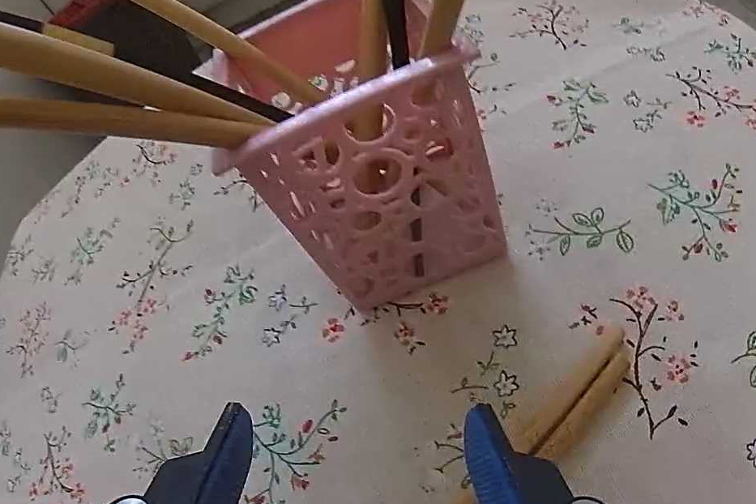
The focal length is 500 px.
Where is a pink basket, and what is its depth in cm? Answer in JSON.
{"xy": [411, 226], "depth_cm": 17.0}
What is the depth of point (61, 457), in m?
0.229
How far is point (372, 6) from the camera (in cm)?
14.9
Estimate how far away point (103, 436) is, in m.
0.225
